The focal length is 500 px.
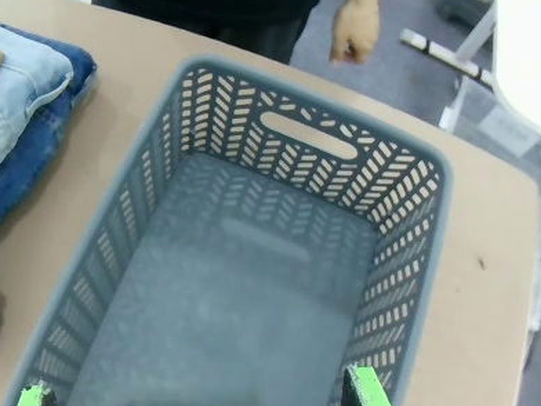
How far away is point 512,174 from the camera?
0.55m

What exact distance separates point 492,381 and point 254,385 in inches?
9.31

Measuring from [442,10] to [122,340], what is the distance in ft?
6.75

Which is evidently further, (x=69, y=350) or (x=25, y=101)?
(x=25, y=101)

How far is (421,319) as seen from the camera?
311 mm

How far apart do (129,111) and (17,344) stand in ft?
0.81

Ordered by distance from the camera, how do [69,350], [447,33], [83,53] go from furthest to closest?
[447,33]
[83,53]
[69,350]

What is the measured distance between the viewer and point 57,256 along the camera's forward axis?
40.6 cm

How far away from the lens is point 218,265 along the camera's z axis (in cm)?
42.7

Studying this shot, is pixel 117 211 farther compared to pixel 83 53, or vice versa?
pixel 83 53

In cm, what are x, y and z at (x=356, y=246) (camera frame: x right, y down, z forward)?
(8.0, 3.9, 46.1)

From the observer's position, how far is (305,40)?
1.75 meters

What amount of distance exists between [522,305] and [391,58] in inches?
58.46

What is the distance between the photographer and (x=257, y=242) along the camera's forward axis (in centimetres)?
44.3

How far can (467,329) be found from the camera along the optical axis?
45.4cm

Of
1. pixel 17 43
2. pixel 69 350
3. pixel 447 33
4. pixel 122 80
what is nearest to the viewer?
pixel 69 350

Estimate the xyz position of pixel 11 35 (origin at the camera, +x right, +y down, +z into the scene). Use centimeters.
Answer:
(-23.4, -16.3, 40.7)

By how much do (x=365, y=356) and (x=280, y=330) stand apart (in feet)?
0.26

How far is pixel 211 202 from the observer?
1.479ft

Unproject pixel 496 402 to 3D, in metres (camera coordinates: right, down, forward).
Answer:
(0.223, 0.185, 0.428)

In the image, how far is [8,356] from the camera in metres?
0.36

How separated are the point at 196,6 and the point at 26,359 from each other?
0.54 metres

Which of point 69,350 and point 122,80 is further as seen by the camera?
point 122,80
